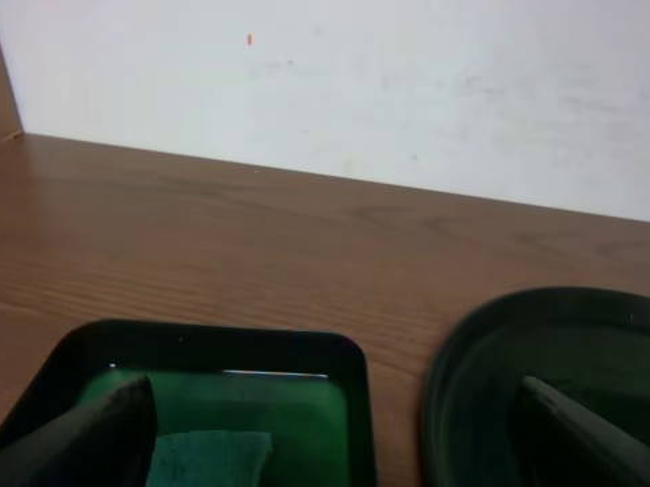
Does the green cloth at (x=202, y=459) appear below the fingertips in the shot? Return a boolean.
true
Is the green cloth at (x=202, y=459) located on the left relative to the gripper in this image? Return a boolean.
true
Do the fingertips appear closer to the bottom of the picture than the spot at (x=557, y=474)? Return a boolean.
false
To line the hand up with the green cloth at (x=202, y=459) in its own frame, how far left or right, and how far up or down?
left by 71 millimetres and down by 139 millimetres
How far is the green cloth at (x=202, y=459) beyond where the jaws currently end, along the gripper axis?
about 92 millimetres
